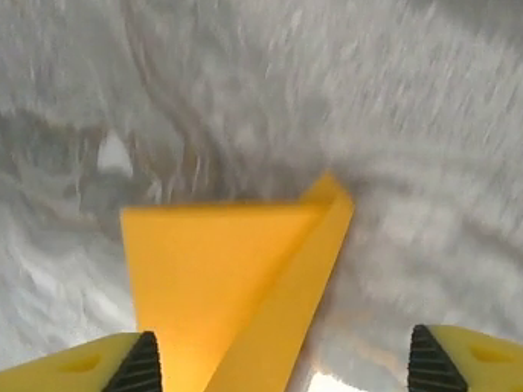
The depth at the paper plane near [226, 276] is 19.4 centimetres.
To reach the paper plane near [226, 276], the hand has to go left.
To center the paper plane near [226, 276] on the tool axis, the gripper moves 1.8 centimetres to the left and 5.4 centimetres down.
